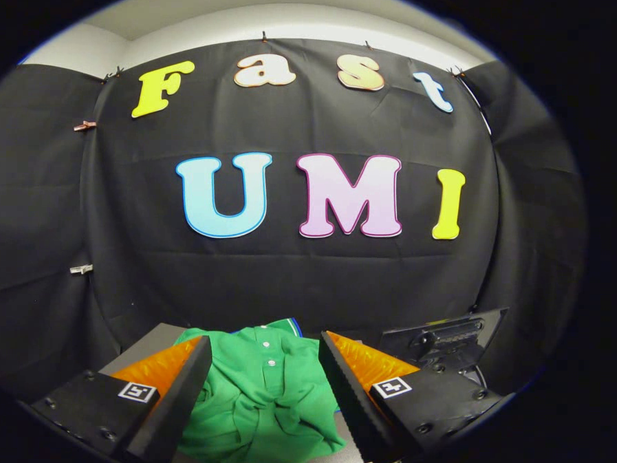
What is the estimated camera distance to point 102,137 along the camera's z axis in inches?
21.44

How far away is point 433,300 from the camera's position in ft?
2.668

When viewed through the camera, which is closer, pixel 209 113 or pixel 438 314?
pixel 209 113

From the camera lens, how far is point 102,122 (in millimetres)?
526

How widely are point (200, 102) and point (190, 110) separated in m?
0.052

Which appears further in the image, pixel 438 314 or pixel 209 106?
pixel 438 314

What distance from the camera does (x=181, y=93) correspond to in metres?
0.572

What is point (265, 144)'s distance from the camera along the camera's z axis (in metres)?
0.664

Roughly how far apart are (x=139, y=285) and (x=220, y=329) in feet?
1.307

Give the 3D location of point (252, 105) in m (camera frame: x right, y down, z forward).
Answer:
(-0.168, -0.503, 0.629)

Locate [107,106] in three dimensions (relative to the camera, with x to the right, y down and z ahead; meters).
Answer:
(-0.858, -0.694, 0.511)

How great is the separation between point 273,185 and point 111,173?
2.202 feet

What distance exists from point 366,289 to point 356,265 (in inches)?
4.79

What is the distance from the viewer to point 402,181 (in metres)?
0.732

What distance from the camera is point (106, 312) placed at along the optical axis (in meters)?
0.599

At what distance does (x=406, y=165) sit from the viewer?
72.4 cm

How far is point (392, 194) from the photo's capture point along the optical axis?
0.736 meters

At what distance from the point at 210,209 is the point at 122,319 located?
727 mm

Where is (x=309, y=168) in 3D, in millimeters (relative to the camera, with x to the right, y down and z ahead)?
(10, -232, 695)

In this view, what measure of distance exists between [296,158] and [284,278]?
0.461 metres
